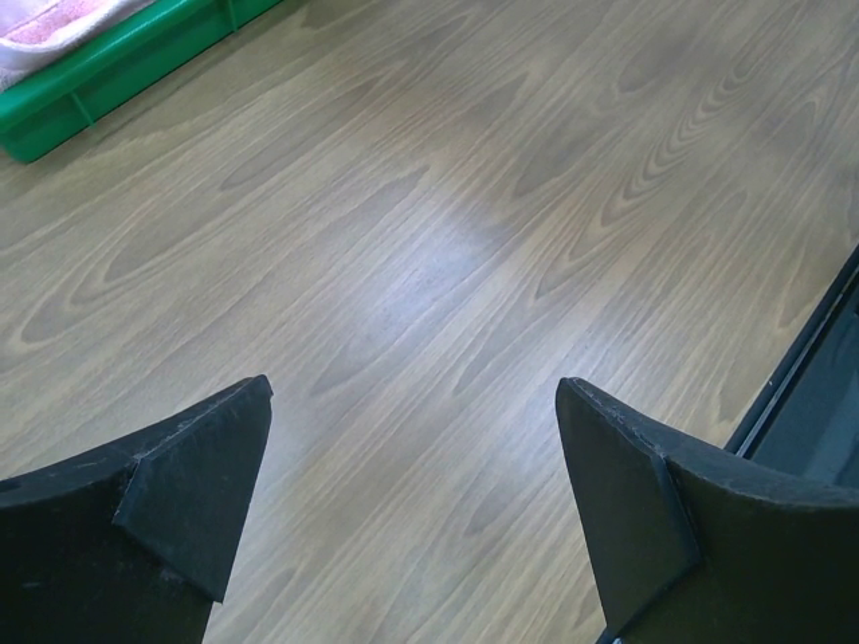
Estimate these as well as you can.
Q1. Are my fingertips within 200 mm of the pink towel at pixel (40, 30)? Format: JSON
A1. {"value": false}

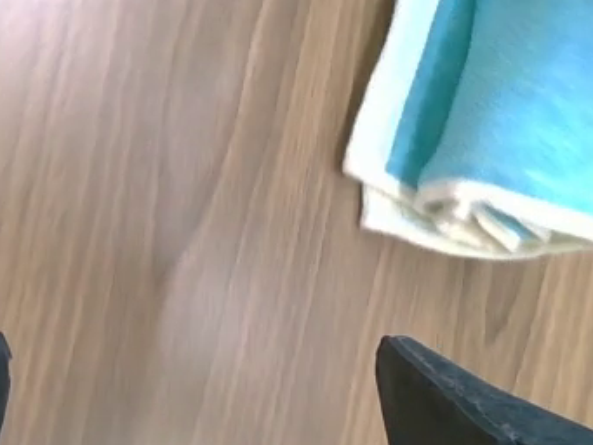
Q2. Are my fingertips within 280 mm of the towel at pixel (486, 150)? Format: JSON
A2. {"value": true}

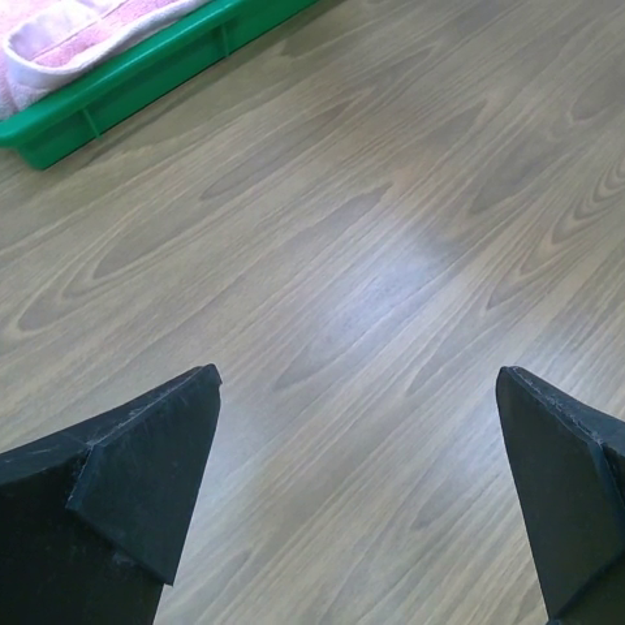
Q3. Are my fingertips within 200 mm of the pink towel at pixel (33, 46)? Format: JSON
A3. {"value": false}

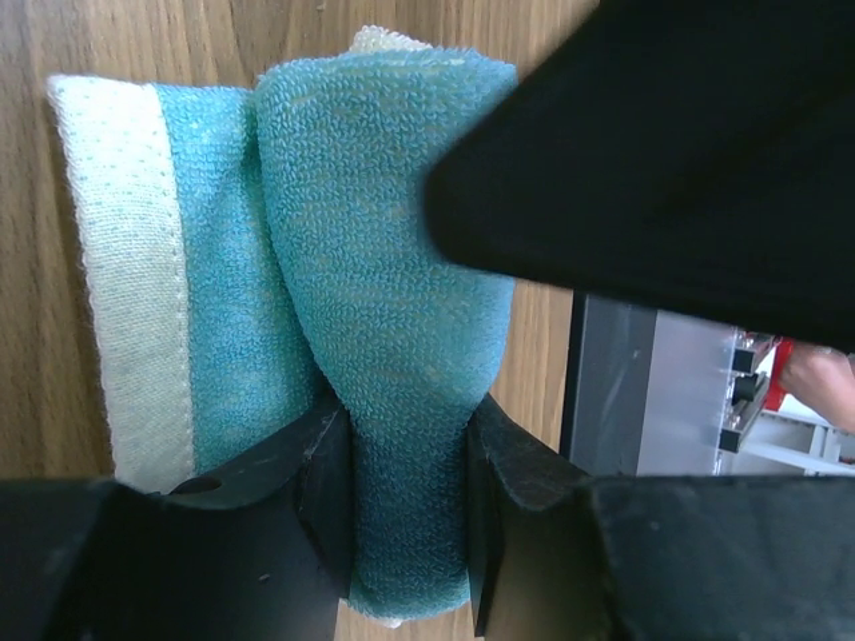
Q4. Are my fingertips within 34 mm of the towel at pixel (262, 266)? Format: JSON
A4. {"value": false}

